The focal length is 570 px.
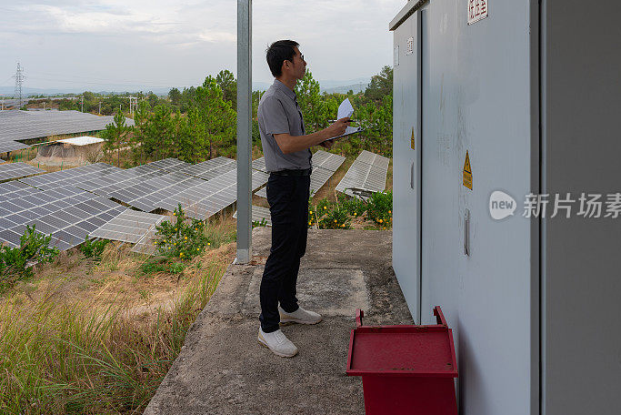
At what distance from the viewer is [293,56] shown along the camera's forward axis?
3.53 metres

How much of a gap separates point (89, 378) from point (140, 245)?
7.91 m

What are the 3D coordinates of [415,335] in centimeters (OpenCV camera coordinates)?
(45, 55, 246)

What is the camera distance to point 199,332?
3.95 m

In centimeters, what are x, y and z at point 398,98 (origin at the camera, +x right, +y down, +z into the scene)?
(71, -87, 457)

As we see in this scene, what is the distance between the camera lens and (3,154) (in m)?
22.9

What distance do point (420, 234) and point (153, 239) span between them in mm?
6172

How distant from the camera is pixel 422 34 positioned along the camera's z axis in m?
3.49

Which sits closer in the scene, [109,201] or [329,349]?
[329,349]

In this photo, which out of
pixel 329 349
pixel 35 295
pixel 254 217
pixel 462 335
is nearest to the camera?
pixel 462 335

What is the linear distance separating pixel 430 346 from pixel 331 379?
1032 mm

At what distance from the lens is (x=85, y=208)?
15340mm

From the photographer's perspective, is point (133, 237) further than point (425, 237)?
Yes

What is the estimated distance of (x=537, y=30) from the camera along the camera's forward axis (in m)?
1.43

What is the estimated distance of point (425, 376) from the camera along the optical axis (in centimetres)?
209

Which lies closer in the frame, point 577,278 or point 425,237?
point 577,278

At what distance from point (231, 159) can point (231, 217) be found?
812 centimetres

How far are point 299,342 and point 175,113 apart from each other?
2168 centimetres

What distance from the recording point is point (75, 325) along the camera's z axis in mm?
4209

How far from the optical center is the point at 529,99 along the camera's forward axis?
4.77ft

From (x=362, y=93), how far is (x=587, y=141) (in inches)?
1316

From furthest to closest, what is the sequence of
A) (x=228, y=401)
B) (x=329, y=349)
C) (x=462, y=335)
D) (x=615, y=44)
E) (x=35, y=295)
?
(x=35, y=295)
(x=329, y=349)
(x=228, y=401)
(x=462, y=335)
(x=615, y=44)

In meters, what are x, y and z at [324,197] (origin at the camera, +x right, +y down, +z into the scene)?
(0.40, -0.31, 16.70)
